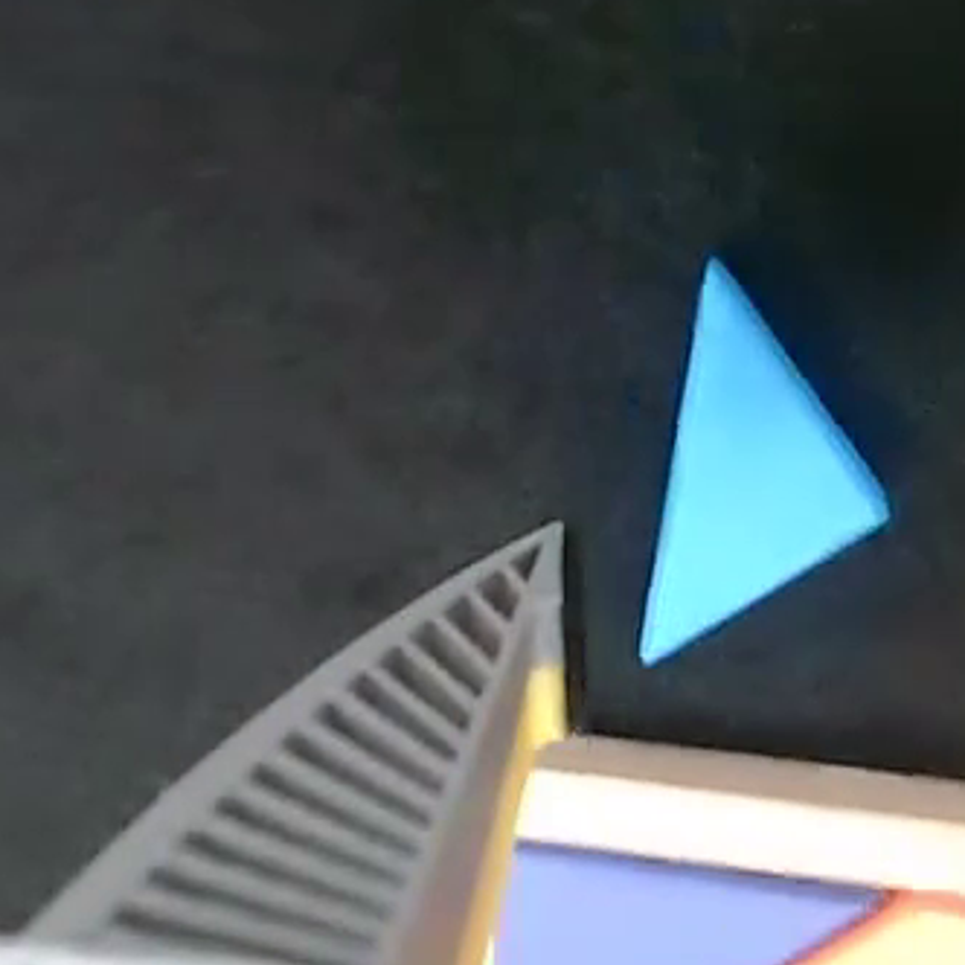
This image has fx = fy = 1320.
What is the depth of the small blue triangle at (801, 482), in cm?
14.5
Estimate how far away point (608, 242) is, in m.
0.14
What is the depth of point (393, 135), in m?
0.14
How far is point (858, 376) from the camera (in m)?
0.15
